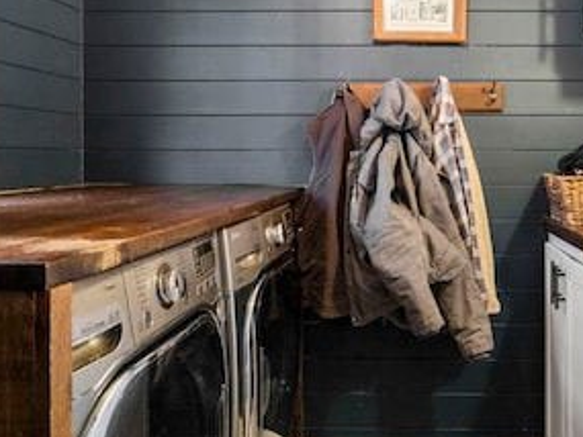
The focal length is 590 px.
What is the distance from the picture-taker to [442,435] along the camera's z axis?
7.19 feet

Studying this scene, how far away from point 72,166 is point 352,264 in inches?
44.7

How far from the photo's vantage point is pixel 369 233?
1694mm

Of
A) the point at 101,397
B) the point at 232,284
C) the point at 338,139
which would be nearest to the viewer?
the point at 101,397

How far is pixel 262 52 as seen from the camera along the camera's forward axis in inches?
85.9

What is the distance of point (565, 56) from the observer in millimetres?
1937

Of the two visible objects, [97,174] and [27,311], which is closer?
[27,311]

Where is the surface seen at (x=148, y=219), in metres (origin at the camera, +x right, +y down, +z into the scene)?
(-0.25, -0.01, 1.18)

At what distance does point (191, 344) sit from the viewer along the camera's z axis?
1166 mm

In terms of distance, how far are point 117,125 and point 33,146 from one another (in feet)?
1.04

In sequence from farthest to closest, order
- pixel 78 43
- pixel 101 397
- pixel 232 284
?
pixel 78 43
pixel 232 284
pixel 101 397

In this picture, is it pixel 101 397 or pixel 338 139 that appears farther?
pixel 338 139

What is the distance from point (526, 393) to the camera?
6.95 ft

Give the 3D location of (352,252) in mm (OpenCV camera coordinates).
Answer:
(196, 98, 1827)

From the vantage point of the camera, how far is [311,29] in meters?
2.13

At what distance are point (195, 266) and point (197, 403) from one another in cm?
25

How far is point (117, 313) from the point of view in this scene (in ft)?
2.98

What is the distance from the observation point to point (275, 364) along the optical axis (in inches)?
71.2

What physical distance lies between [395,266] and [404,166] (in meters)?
0.30

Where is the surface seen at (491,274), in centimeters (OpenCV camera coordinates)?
(66, 19, 189)

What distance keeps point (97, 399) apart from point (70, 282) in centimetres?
18

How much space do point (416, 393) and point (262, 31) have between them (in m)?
1.44

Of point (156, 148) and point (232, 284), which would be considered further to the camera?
point (156, 148)
